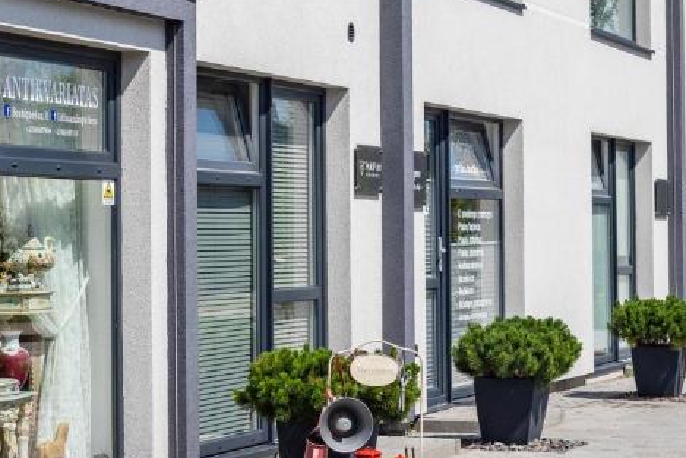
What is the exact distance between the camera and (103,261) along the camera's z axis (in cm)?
1200

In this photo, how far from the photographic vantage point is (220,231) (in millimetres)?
13257

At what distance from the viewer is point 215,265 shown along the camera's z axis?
520 inches

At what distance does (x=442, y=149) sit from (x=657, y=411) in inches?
144

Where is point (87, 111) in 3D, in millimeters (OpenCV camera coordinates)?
(-1693, -779, 11765)

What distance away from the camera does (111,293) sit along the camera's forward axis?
1204 centimetres

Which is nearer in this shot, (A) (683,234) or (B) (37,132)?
(B) (37,132)

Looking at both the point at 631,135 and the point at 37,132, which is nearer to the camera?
the point at 37,132

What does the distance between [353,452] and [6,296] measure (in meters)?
2.37

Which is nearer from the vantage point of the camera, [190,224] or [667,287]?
[190,224]

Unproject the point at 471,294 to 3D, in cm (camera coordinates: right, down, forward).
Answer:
(136, 69, 1850)

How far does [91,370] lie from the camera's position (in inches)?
472

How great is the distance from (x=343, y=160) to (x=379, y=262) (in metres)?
1.12

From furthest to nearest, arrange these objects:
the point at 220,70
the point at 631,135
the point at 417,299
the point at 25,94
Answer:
the point at 631,135, the point at 417,299, the point at 220,70, the point at 25,94

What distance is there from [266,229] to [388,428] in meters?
2.16

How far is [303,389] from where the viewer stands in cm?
1142

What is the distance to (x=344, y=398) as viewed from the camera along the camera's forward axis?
36.6ft

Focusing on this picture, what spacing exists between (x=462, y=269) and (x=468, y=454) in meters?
3.81

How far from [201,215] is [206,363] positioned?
3.59ft

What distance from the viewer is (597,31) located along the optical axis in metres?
22.0

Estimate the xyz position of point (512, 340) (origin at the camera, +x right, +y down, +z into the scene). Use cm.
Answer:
(143, 94, 1478)

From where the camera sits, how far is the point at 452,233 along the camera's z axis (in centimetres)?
1797

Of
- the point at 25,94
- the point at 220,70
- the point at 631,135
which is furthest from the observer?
the point at 631,135
